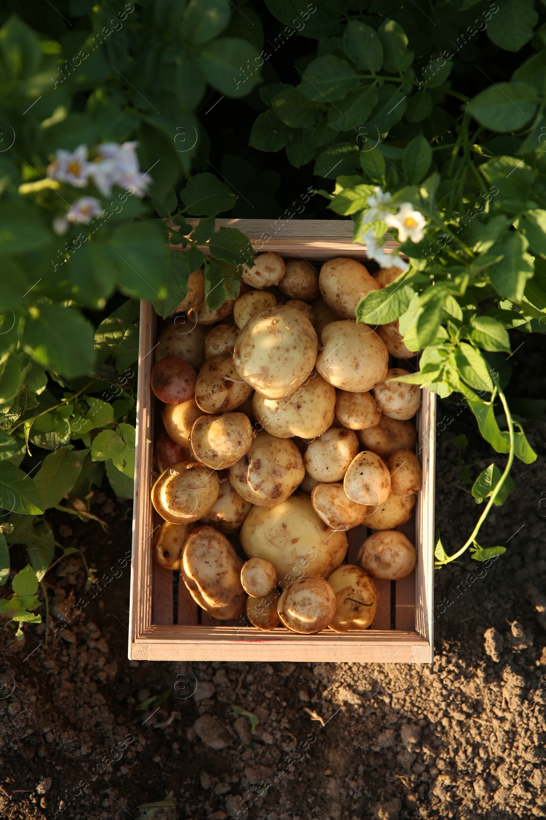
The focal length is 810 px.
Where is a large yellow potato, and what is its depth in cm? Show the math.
Location: (293, 540)
Edge pixels: (245, 522), (344, 558)
Size in pixels = √((344 - 245)² + (558 - 522)²) = 105 px
Actual size ≈ 10.5 cm
Distance = focal length × actual size / size in pixels = 810 × 10.5 / 105 = 81.0 cm
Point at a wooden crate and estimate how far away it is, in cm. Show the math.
Location: (240, 639)
Edge pixels: (276, 222), (276, 658)
Size in pixels = 658 - 222 = 436 px
Actual size ≈ 41.4 cm
Distance = focal length × actual size / size in pixels = 810 × 41.4 / 436 = 76.9 cm
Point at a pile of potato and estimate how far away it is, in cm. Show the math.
Location: (286, 446)
Edge pixels: (276, 256), (292, 630)
Size in pixels = √((292 - 276)² + (630 - 256)²) = 374 px
Actual size ≈ 36.5 cm
Distance = focal length × actual size / size in pixels = 810 × 36.5 / 374 = 79.1 cm
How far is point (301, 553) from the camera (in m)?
0.806
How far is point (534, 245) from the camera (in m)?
0.569
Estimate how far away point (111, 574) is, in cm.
91.1
